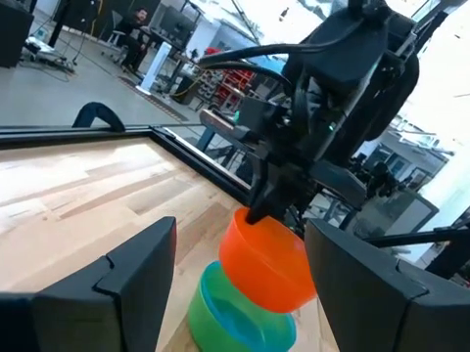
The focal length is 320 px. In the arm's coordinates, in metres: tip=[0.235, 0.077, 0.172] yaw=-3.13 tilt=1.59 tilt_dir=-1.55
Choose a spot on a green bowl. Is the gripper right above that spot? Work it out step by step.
Green bowl: pixel (235, 318)
Going straight down, the gripper lands: below the picture
Gap right in the picture ≈ 0.102 m
Gap up in the picture ≈ 0.163 m
Picture right, in the arm's axes = (cos(yaw), sin(yaw)) = (cos(-3.13), sin(-3.13)) = (-1.000, -0.012)
Picture up, in the arm's axes = (-sin(yaw), cos(yaw)) = (0.012, -1.000)
Move = gap right × picture right + gap up × picture up = 0.102 × (-1.000, -0.012) + 0.163 × (0.012, -1.000) = (-0.100, -0.164) m
Goal = tip + move = (0.235, 0.077) + (-0.100, -0.164) = (0.135, -0.087) m
Length of the move = √((-0.100)² + (-0.164)²) = 0.192 m
Lined up (within 0.02 m)? 0.192 ≥ 0.02, so no
